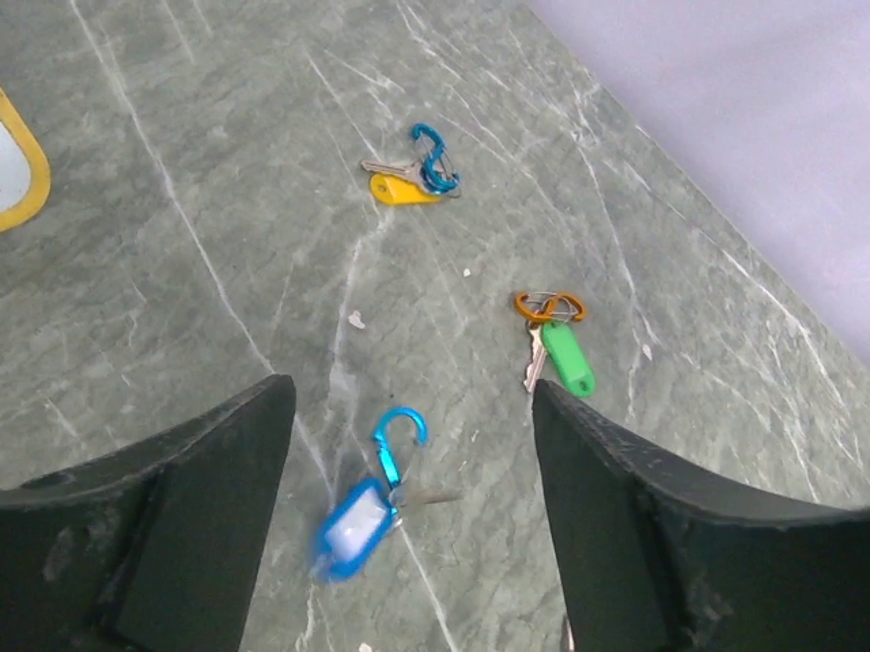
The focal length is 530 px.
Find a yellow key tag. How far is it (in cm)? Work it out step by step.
Pixel: (390, 190)
Opposite edges: (370, 185), (437, 202)
Size in the image = sqrt((437 - 370)^2 + (202 - 185)^2) = 69 px
Physical size: about 4.1 cm
Distance from the camera = focal length * physical size / size in the image = 530 * 4.1 / 69 = 31.5 cm
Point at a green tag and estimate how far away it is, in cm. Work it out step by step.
Pixel: (558, 336)
Opposite edges: (550, 322), (587, 396)
Size in the image = sqrt((587 - 550)^2 + (396 - 322)^2) = 83 px
Physical size: about 4.7 cm
Distance from the camera = focal length * physical size / size in the image = 530 * 4.7 / 83 = 30.0 cm
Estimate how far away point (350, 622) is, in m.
0.206
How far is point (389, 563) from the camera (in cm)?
22.1
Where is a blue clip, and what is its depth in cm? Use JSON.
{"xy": [439, 182], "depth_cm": 31.5}
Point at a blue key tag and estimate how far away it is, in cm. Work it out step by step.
Pixel: (358, 523)
Opposite edges: (318, 577), (381, 493)
Size in the image = sqrt((381 - 318)^2 + (577 - 493)^2) = 105 px
Physical size: about 4.1 cm
Distance from the camera = focal length * physical size / size in the image = 530 * 4.1 / 105 = 20.7 cm
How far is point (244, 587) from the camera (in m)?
0.116
